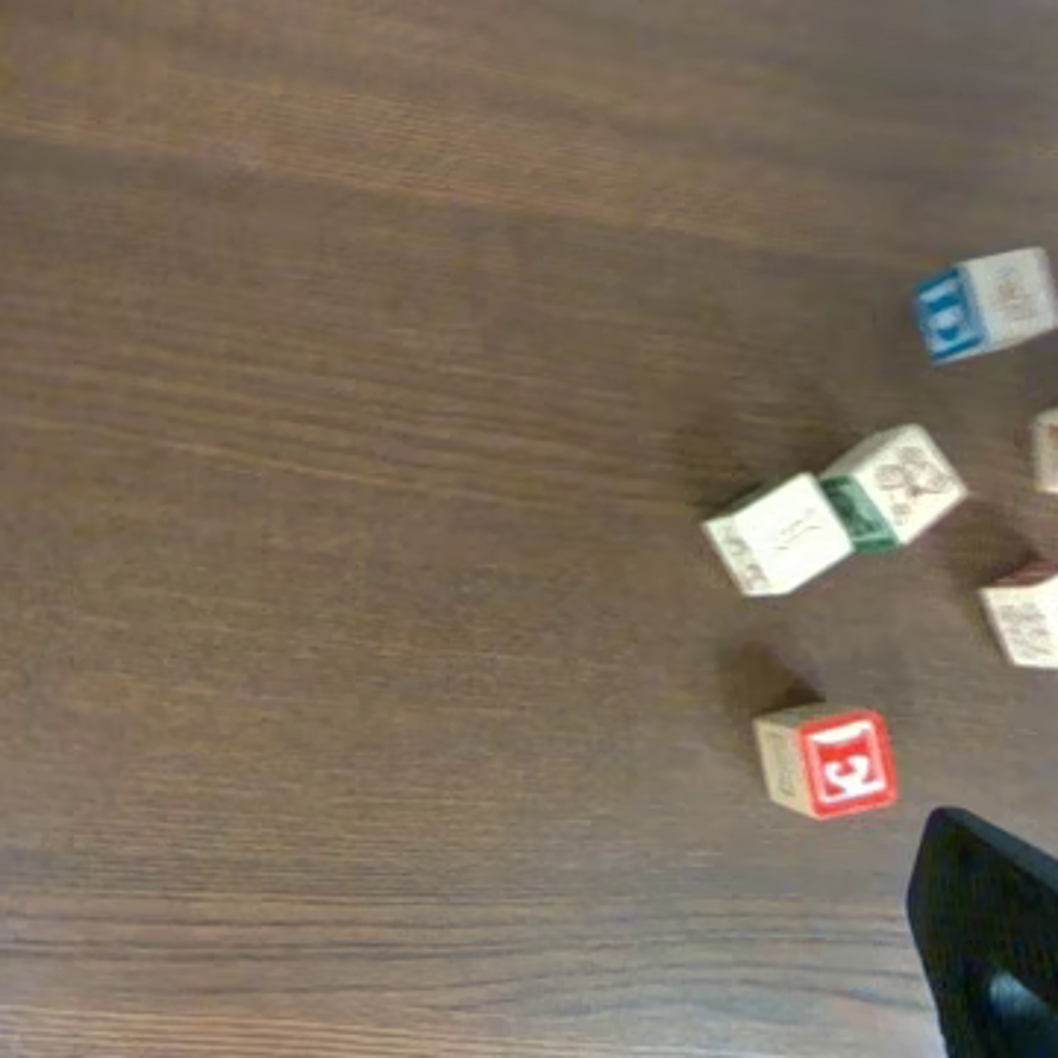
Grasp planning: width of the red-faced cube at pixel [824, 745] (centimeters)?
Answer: 4.1
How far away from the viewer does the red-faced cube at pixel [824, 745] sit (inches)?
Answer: 12.0
